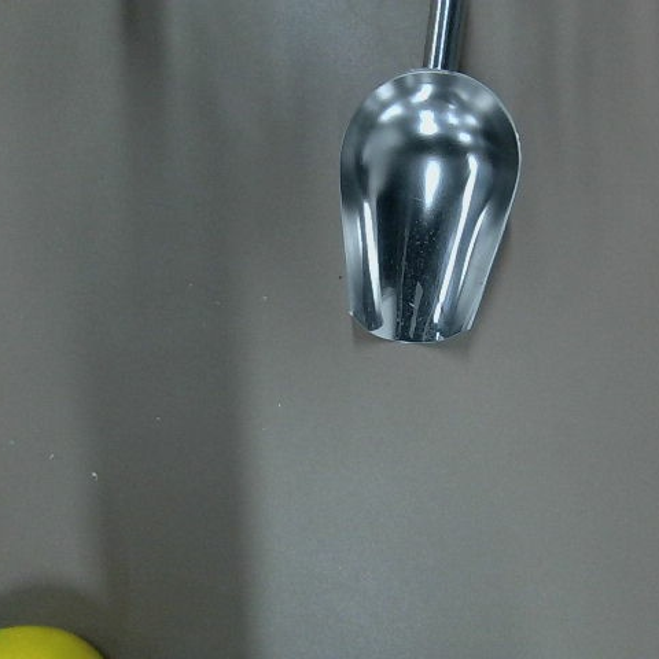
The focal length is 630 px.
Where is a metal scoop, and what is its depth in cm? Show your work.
Position in the image: (430, 154)
Edge pixels: (341, 170), (518, 170)
Span in pixels = 518 - 341 = 177 px
True span ≈ 9.4 cm
Distance = focal length · true span / span in pixels = 630 · 9.4 / 177 = 33.5 cm
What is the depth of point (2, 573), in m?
0.365
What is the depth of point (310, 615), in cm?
37.1
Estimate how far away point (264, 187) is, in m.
0.369
